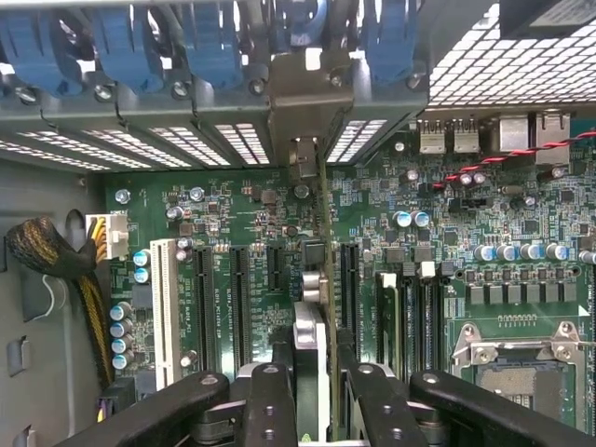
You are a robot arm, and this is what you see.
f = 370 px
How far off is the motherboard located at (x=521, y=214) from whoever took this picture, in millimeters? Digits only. 207
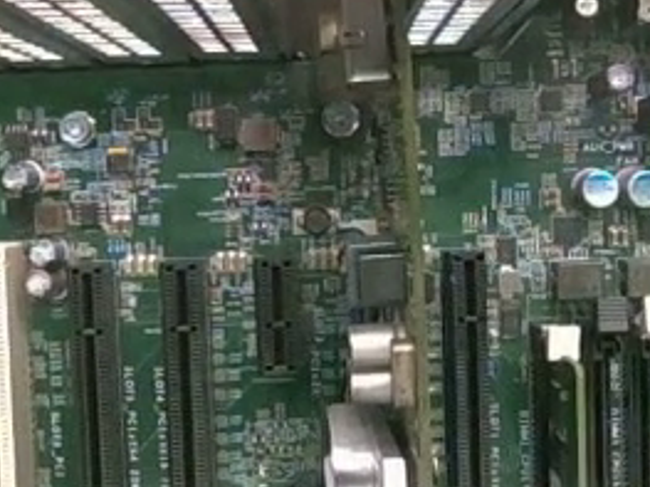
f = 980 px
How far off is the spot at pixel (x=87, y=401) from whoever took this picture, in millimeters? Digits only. 218
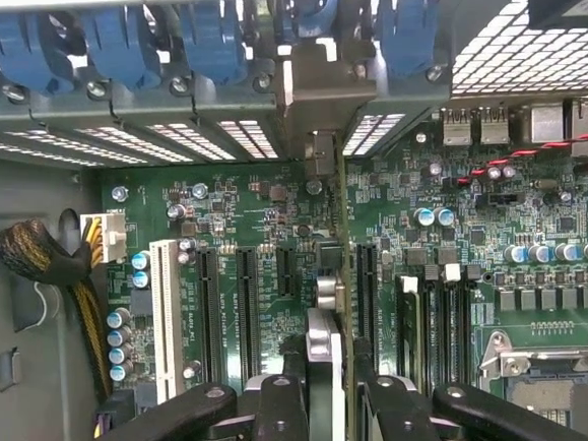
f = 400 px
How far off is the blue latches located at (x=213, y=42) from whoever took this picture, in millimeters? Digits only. 83
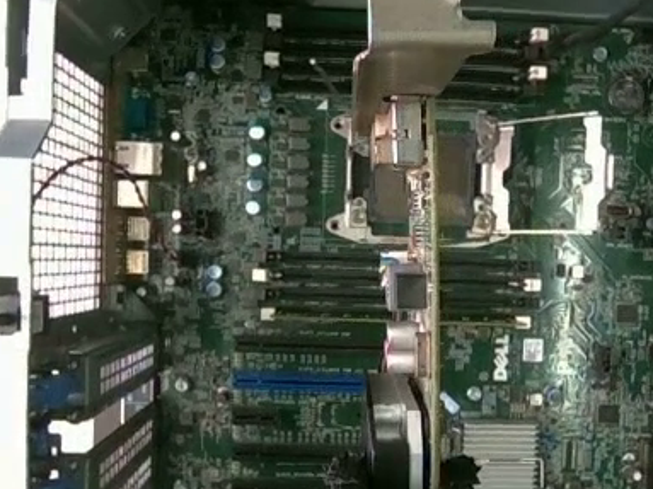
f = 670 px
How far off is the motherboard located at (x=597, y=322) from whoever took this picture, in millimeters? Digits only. 375
